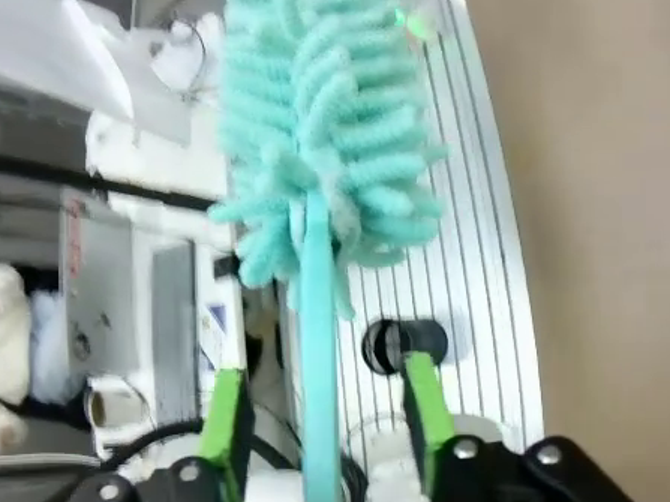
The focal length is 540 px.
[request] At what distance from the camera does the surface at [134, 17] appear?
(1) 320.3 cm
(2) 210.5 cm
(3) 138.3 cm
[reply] 1
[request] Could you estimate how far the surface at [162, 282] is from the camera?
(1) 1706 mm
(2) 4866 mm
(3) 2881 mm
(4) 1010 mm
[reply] 4
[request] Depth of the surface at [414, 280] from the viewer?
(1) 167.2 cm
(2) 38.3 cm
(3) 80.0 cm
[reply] 3
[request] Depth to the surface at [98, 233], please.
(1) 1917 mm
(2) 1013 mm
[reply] 2
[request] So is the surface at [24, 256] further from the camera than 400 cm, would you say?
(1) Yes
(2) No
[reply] 2
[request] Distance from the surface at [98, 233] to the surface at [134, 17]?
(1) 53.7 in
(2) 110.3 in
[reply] 2
